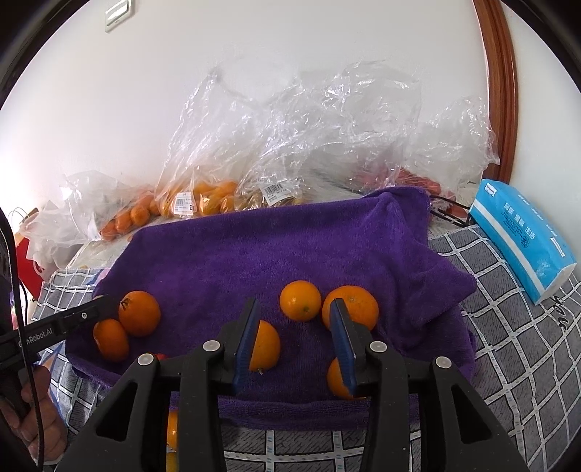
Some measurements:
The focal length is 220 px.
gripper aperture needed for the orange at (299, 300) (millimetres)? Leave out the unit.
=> 31
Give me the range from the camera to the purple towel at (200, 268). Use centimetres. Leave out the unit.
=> 24
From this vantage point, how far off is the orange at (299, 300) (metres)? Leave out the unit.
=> 0.16
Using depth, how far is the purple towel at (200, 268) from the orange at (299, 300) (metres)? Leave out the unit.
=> 0.14
